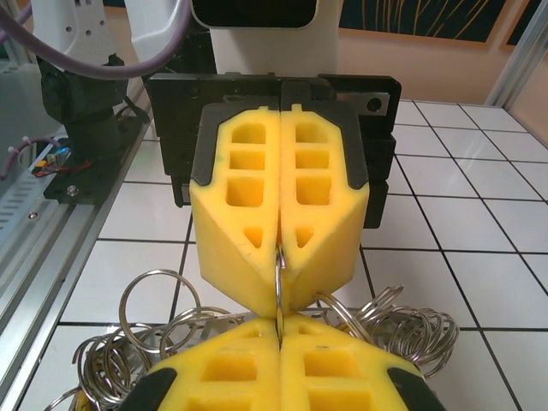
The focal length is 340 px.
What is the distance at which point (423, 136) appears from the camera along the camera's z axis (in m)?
0.598

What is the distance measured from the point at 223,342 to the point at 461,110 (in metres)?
0.770

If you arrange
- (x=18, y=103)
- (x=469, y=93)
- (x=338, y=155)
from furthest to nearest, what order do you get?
(x=469, y=93), (x=18, y=103), (x=338, y=155)

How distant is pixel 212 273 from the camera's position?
9.9 cm

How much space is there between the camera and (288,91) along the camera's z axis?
12.2 centimetres

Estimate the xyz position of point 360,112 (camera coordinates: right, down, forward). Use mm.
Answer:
(37, -41, 145)

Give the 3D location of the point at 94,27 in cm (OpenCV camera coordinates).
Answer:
(-18.2, -18.4, 34.0)

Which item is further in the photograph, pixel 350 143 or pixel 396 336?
pixel 396 336

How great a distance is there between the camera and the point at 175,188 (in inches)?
6.39

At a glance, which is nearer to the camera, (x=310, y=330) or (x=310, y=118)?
(x=310, y=330)

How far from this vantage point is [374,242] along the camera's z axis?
403mm

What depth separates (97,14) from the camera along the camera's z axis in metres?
0.335

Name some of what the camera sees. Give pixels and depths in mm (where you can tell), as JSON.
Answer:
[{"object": "smoother black plastic mount", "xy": [171, 128], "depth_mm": 138}, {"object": "thin grey metal ring", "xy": [278, 281]}, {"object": "white floor tiles", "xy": [446, 213], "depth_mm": 453}]

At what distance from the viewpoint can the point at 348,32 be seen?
2.148 ft

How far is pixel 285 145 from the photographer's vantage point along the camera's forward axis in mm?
103

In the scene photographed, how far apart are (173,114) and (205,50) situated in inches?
4.11

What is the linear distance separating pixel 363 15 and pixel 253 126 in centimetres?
65.3

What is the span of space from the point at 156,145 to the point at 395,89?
433mm
